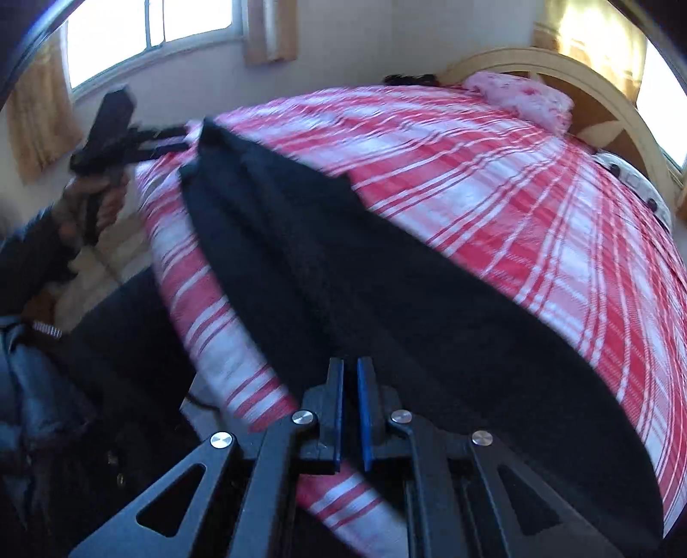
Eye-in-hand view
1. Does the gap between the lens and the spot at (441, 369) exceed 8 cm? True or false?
true
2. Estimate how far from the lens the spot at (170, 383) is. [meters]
0.253 m
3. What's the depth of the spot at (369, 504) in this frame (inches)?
4.3 in
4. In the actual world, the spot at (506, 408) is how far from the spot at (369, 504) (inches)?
3.8 in
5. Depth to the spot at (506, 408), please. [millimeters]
125 mm
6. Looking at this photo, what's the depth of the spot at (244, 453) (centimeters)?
6.3 cm
